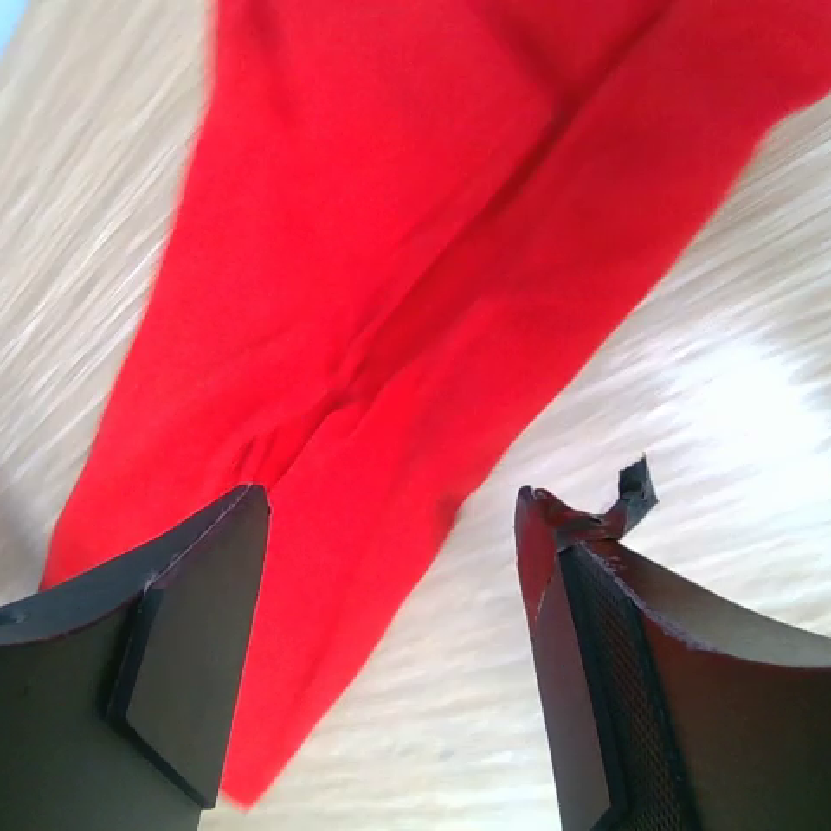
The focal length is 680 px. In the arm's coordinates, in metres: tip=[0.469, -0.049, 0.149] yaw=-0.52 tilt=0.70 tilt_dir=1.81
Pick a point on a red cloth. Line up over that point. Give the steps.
Red cloth: at (438, 191)
Where the gripper would land: (571, 349)
Offset right in the picture ≈ -0.055 m
Offset up in the picture ≈ 0.055 m
Picture right, in the arm's axes = (cos(yaw), sin(yaw)) = (cos(-0.52), sin(-0.52)) = (0.868, -0.497)
Picture up, in the arm's axes = (-sin(yaw), cos(yaw)) = (0.497, 0.868)
Move = offset right × picture right + offset up × picture up = -0.055 × (0.868, -0.497) + 0.055 × (0.497, 0.868) = (-0.020, 0.075) m
Goal = tip + move = (0.469, -0.049) + (-0.020, 0.075) = (0.449, 0.026) m
Length of the move = √((-0.020)² + 0.075²) = 0.078 m
Lined up already (within 0.02 m)? 0.078 ≥ 0.02, so no
